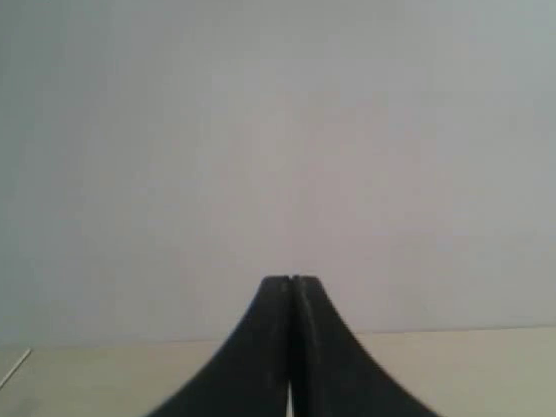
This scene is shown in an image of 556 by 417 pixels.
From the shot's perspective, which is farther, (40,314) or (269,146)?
(40,314)

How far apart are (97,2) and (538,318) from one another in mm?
760

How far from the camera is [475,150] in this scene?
66.5 centimetres

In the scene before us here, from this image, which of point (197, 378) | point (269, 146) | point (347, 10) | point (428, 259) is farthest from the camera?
point (428, 259)

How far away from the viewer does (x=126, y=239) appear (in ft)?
2.35

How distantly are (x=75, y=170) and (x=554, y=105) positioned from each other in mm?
646

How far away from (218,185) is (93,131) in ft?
0.58

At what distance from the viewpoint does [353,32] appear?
0.61 metres

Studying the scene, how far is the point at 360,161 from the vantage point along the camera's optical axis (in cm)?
67.1

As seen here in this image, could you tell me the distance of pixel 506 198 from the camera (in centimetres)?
68.9

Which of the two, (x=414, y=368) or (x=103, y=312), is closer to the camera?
(x=414, y=368)

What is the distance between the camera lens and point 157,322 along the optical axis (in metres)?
0.76

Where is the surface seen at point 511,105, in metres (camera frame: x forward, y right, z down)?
(0.644, 0.308, -0.136)

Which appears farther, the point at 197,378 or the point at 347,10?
the point at 347,10

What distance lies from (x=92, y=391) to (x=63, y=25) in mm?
473

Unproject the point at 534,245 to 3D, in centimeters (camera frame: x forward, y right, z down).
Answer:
(71.4, 37.0, 5.2)

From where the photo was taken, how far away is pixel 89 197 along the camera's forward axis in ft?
2.27

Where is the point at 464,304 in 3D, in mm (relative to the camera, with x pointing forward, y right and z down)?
(749, 280, 144)

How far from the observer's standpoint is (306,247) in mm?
717

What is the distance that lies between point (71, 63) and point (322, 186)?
363mm

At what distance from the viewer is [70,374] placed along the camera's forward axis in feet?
2.35

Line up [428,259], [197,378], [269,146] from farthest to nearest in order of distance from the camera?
[428,259] > [269,146] > [197,378]

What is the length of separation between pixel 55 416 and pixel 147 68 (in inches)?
17.60
